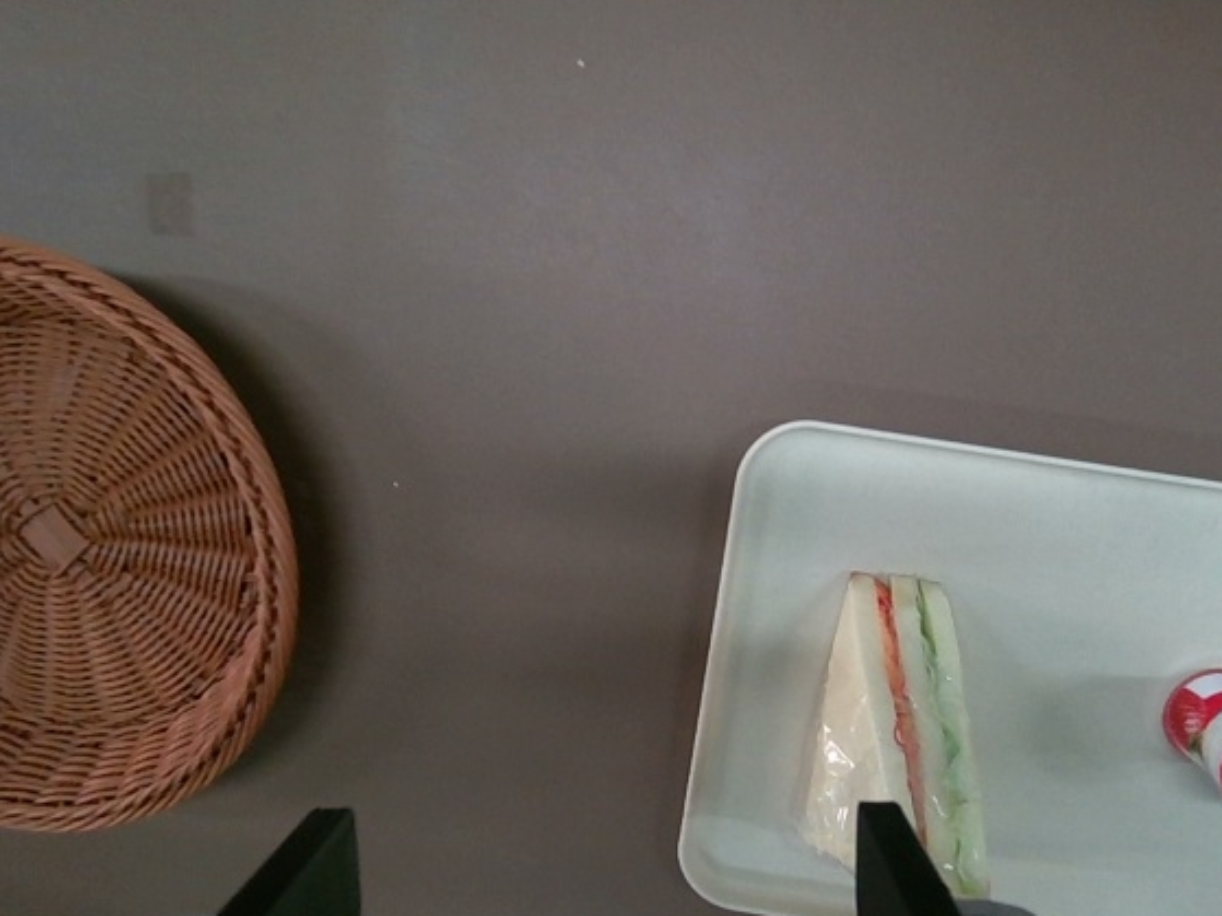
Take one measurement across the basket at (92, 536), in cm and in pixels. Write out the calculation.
True span ~ 26.0 cm
Opposite edges: (128, 289), (128, 820)
Apparent span = 820 - 289 = 531 px
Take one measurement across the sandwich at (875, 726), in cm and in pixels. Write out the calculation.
True span ~ 7.5 cm
Opposite edges: (818, 719), (971, 740)
Apparent span = sqrt((971 - 818)**2 + (740 - 719)**2) = 154 px
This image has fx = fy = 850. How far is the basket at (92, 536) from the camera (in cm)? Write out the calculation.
Distance = focal length * true span / apparent span = 850 * 26.0 / 531 = 41.6 cm
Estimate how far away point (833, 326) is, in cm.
40.1
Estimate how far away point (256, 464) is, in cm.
37.9
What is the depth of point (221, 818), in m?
0.481
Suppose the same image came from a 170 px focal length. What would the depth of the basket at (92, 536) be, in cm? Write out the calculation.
Distance = focal length * true span / apparent span = 170 * 26.0 / 531 = 8.3 cm
